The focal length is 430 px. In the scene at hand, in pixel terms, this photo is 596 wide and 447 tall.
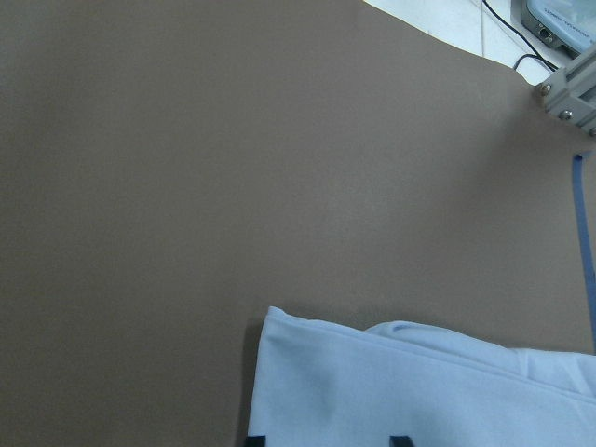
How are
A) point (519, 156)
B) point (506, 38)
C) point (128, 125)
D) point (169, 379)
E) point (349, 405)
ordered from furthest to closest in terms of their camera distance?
point (506, 38) → point (519, 156) → point (128, 125) → point (349, 405) → point (169, 379)

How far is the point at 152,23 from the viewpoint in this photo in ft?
0.806

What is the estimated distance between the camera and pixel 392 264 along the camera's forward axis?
236 mm

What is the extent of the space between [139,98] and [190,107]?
0.085 feet

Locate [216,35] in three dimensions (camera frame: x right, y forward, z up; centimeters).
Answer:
(-4.9, 25.9, 11.4)

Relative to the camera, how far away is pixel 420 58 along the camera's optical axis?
0.322 meters

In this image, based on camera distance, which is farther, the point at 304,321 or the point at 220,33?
the point at 220,33

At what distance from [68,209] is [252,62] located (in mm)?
137

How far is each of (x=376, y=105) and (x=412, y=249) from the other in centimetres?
10.1

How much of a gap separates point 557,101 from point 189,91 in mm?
276

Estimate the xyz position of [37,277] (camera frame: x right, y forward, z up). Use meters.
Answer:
(-0.104, 0.172, -0.020)

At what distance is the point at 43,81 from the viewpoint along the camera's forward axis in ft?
0.681

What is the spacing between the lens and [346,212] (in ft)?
0.786

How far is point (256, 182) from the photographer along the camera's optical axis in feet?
0.744

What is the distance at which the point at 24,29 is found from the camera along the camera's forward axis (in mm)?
216

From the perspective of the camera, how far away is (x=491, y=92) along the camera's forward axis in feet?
1.095

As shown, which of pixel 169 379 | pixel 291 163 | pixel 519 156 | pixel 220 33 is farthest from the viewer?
pixel 519 156

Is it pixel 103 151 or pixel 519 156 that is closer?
pixel 103 151

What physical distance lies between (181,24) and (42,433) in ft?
0.713

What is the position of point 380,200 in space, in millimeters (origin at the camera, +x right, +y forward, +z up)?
(48, 251, 15)

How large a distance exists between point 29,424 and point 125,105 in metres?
0.147

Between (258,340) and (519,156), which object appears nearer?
(258,340)

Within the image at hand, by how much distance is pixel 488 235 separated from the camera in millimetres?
271
